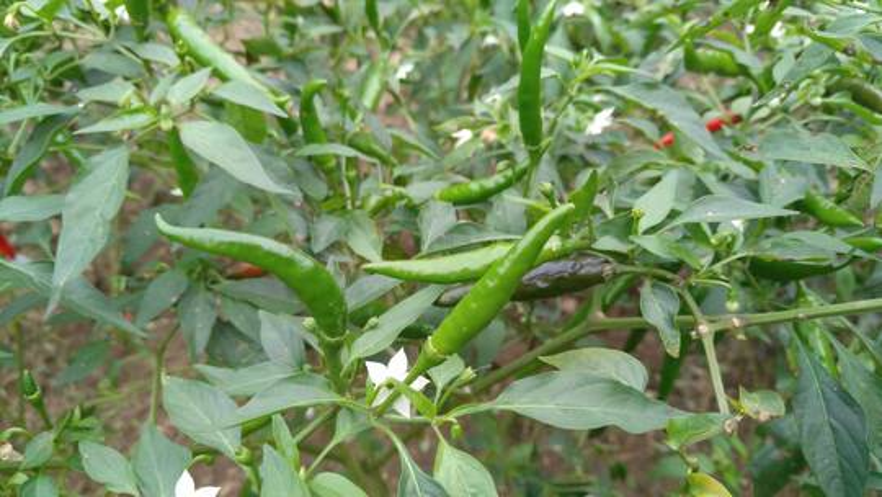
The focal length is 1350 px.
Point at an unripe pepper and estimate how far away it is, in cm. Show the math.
Position in the image: (276, 265)
Edges: (157, 214), (345, 308)
Span in the image = √((345 - 157)² + (308 - 214)²) = 210 px
Physical span ≈ 6.9 cm
Depth = focal length × physical span / span in the image = 1350 × 6.9 / 210 = 44.4 cm
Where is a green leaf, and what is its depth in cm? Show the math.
Position in the image: (583, 402)
Edges: (481, 407), (681, 414)
Span in the image = √((681 - 481)² + (414 - 407)²) = 200 px
Physical span ≈ 6.3 cm
Depth = focal length × physical span / span in the image = 1350 × 6.3 / 200 = 42.5 cm
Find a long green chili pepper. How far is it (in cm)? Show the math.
Position in the image: (463, 262)
Edges: (365, 270), (587, 246)
Span in the image = √((587 - 365)² + (270 - 246)²) = 223 px
Physical span ≈ 7.7 cm
Depth = focal length × physical span / span in the image = 1350 × 7.7 / 223 = 46.6 cm
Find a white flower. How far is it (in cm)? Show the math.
Position in the image: (397, 375)
Edges: (383, 363), (409, 416)
Span in the image = √((409 - 383)² + (416 - 363)²) = 59 px
Physical span ≈ 2.0 cm
Depth = focal length × physical span / span in the image = 1350 × 2.0 / 59 = 45.8 cm
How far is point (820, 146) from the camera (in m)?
0.491
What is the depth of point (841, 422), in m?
0.479
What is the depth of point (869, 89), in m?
0.585
